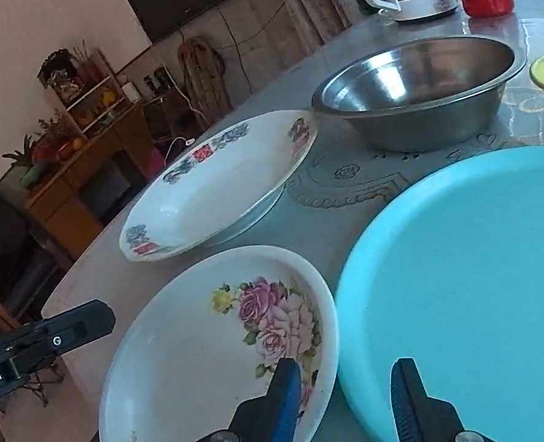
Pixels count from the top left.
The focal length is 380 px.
the point at [83, 210] z distance from camera:
2.515 meters
the point at [311, 76] camera range:
0.560 meters
the point at [355, 434] distance to camera:
0.133 meters
the point at [449, 389] distance from lens:
0.125 meters
deeper object, the point at [500, 11] vs the point at [136, 366]:
the point at [500, 11]
the point at [415, 109] camera distance:
0.211 meters
